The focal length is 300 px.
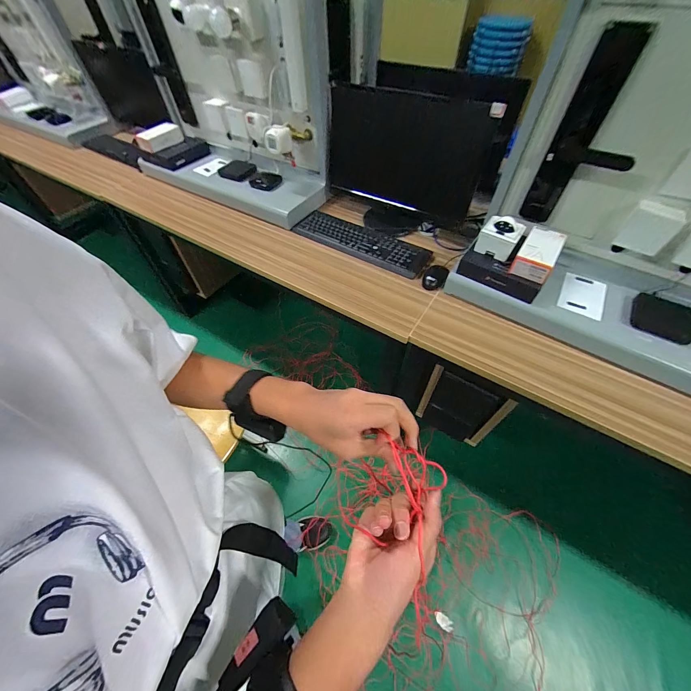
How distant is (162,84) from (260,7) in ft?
2.313

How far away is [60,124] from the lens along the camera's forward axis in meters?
1.630

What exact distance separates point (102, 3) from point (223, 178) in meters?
1.352

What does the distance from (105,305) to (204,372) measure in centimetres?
14.9

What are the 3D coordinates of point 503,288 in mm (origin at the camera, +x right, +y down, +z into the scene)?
(411, -150, 778)

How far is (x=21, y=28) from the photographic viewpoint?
1.459 metres

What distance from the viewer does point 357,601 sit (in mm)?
256

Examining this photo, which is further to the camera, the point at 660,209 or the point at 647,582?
the point at 647,582

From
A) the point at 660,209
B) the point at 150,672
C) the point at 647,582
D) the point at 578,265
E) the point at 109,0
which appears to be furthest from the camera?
the point at 109,0

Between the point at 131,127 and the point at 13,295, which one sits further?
the point at 131,127

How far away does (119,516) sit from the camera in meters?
0.189

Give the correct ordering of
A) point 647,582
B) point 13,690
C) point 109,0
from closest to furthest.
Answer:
point 13,690 < point 647,582 < point 109,0

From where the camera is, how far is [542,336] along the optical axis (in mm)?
769

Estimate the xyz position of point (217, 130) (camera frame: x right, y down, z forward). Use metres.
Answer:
(-0.534, -0.898, 1.246)

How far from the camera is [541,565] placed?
107.6 cm

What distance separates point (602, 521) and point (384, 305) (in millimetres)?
1153

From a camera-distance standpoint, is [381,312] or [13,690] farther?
[381,312]

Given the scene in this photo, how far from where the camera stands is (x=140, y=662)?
21.6 cm

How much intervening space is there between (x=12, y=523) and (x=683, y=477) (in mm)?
1457

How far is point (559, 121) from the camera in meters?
0.695

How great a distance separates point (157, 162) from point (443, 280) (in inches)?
50.84

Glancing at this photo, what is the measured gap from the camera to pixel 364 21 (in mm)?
939

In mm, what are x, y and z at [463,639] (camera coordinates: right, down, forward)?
(375, 936, 949)
